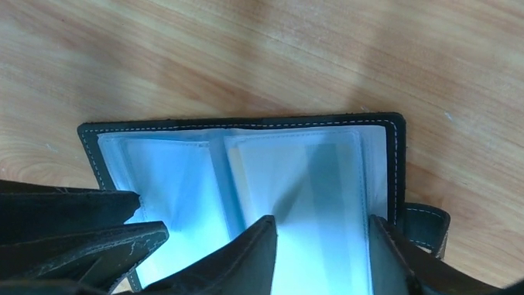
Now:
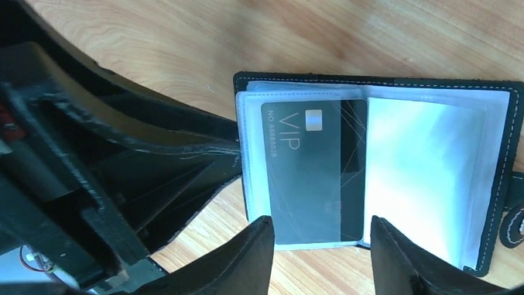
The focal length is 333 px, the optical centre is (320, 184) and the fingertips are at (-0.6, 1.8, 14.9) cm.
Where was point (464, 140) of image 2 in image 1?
[349, 178]
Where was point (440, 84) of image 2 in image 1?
[313, 122]
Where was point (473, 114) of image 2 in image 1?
[352, 149]
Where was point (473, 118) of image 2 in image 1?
[353, 154]
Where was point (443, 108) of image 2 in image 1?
[321, 147]
